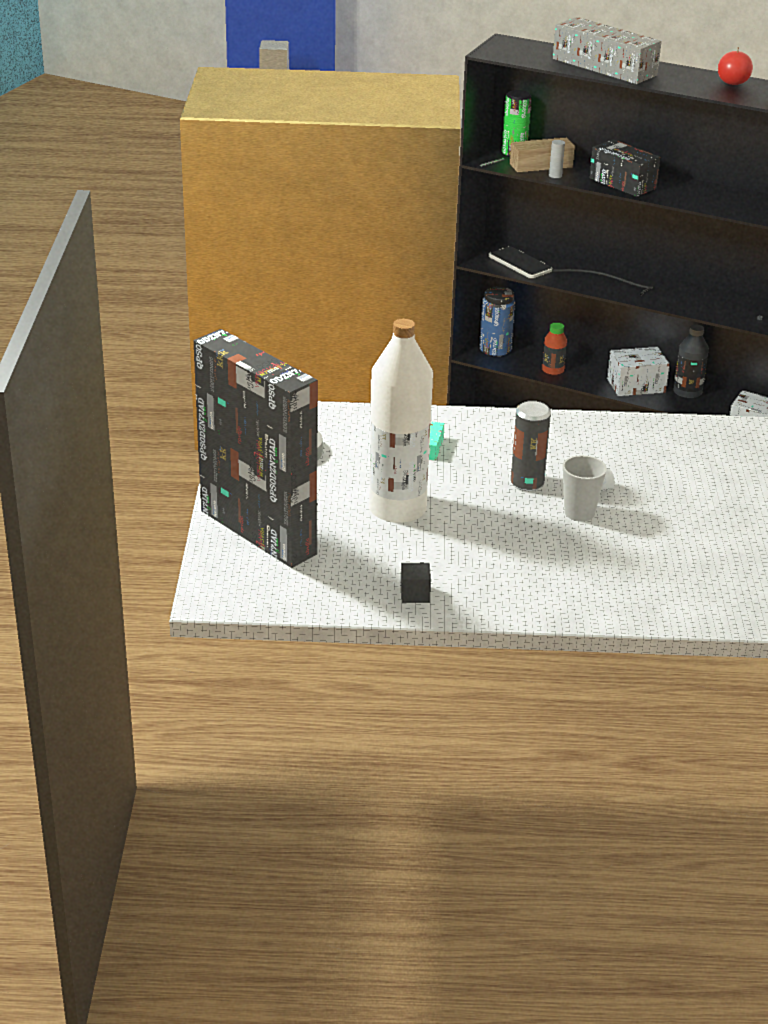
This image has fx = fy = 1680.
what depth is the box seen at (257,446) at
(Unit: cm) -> Somewhere near 235cm.
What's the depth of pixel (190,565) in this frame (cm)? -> About 241cm.
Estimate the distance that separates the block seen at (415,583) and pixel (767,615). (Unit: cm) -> About 49cm.
